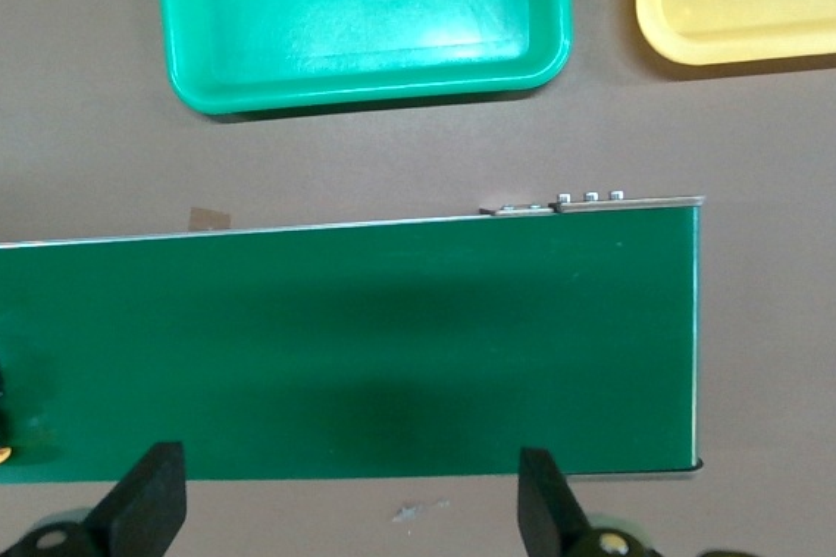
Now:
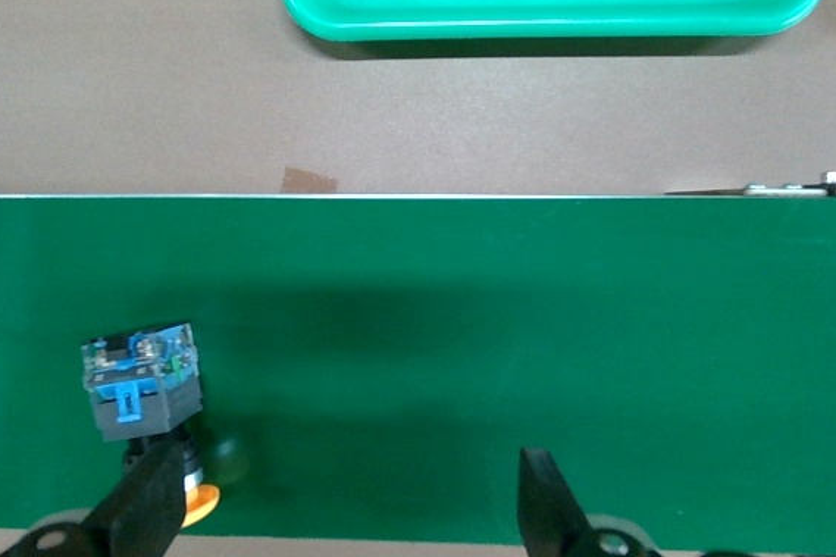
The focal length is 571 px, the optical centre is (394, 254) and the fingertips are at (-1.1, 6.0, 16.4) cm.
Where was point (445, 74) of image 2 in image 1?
[304, 128]
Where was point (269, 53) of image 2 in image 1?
[172, 122]
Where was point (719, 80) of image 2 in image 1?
[510, 119]
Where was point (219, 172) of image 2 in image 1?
[142, 214]
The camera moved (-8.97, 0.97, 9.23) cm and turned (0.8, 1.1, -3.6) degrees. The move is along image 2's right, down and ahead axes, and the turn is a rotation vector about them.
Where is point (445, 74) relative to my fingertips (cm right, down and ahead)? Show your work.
Same point in image 1: (304, 128)
Lens distortion: small
With the camera's turn undone = (304, 128) rotated by (-0.8, -1.1, 3.6) degrees = (301, 130)
Disparity in x = 301 - 445 = -144 px
Pixels from centre = 301 - 394 = -93 px
Depth = (focal length × move right - pixels from centre × move ahead) / disparity = (571 × (-8.97) - (-93) × 9.23) / (-144) = (-5121.87 - (-858.39)) / (-144) = -4263.48 / (-144) = 29.6 cm
Right of the camera = (x - centre x) × depth / focal length = (445 - 394) × 29.6 / 571 = 2.6 cm
Down from the camera = (y - centre y) × depth / focal length = (74 - 254) × 29.6 / 571 = -9.3 cm
Offset = (right, down, depth) - fingertips = (2.6, -9.3, 29.6) - (-1.1, 6.0, 16.4) = (3.7, -15.3, 13.2) cm
Between the fingers? no
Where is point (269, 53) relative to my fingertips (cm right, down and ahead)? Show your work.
Same point in image 1: (172, 122)
Lens distortion: small
With the camera's turn undone = (172, 122) rotated by (-0.8, -1.1, 3.6) degrees = (169, 115)
Disparity in x = 169 - 269 = -100 px
Pixels from centre = 169 - 394 = -225 px
Depth = (focal length × move right - pixels from centre × move ahead) / disparity = (571 × (-8.97) - (-225) × 9.23) / (-100) = (-5121.87 - (-2076.75)) / (-100) = -3045.12 / (-100) = 30.5 cm
Right of the camera = (x - centre x) × depth / focal length = (269 - 394) × 30.5 / 571 = -6.7 cm
Down from the camera = (y - centre y) × depth / focal length = (53 - 254) × 30.5 / 571 = -10.7 cm
Offset = (right, down, depth) - fingertips = (-6.7, -10.7, 30.5) - (-1.1, 6.0, 16.4) = (-5.6, -16.7, 14.1) cm
Between the fingers? no
